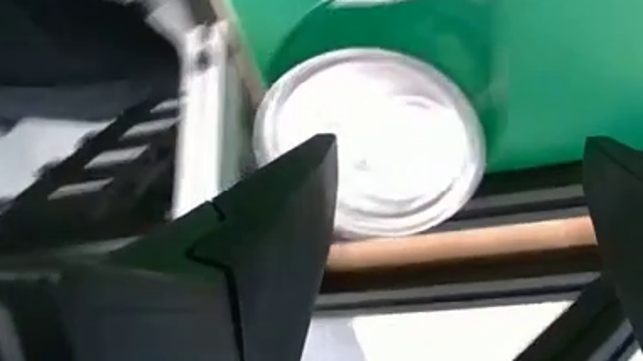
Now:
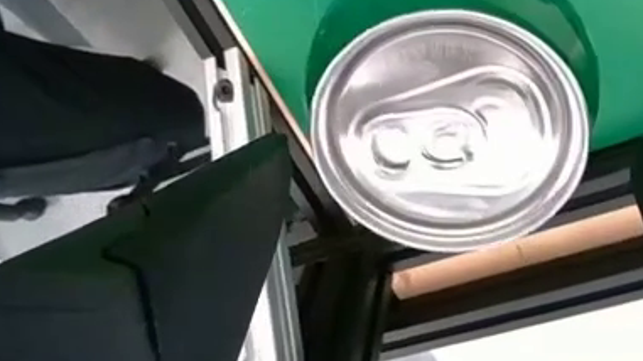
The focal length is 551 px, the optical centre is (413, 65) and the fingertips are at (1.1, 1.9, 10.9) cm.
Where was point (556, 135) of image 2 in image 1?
[455, 157]
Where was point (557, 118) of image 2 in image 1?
[463, 144]
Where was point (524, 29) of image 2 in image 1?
[446, 77]
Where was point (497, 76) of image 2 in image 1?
[420, 104]
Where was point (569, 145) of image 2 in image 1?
[467, 166]
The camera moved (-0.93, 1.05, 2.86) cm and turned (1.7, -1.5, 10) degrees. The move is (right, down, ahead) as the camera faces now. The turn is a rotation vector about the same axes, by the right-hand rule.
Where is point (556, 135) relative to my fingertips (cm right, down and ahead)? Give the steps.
In image 1: (455, 157)
Lens distortion: small
Without the rotation = (455, 157) rotated by (-1.7, 1.5, -10) degrees = (487, 164)
Disparity in x = 487 - 556 = -69 px
Pixels from centre = 487 - 413 = 74 px
Depth = (focal length * move right - pixels from centre * move ahead) / disparity = (551 * (-0.93) - 74 * 2.86) / (-69) = (-512.43 - 211.64) / (-69) = -724.07 / (-69) = 10.5 cm
Right of the camera = (x - centre x) * depth / focal length = (556 - 413) * 10.5 / 551 = 2.7 cm
Down from the camera = (y - centre y) * depth / focal length = (135 - 65) * 10.5 / 551 = 1.3 cm
From the fingertips = (right, down, depth) - fingertips = (2.7, 1.3, 10.5) - (1.1, 1.9, 10.9) = (1.6, -0.6, -0.4) cm
Between the fingers? yes
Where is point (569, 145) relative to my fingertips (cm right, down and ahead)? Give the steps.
In image 1: (467, 166)
Lens distortion: small
Without the rotation = (467, 166) rotated by (-1.7, 1.5, -10) degrees = (500, 171)
Disparity in x = 500 - 569 = -69 px
Pixels from centre = 500 - 413 = 87 px
Depth = (focal length * move right - pixels from centre * move ahead) / disparity = (551 * (-0.93) - 87 * 2.86) / (-69) = (-512.43 - 248.82) / (-69) = -761.25 / (-69) = 11.0 cm
Right of the camera = (x - centre x) * depth / focal length = (569 - 413) * 11.0 / 551 = 3.1 cm
Down from the camera = (y - centre y) * depth / focal length = (145 - 65) * 11.0 / 551 = 1.6 cm
From the fingertips = (right, down, depth) - fingertips = (3.1, 1.6, 11.0) - (1.1, 1.9, 10.9) = (2.0, -0.3, 0.1) cm
Between the fingers? maybe
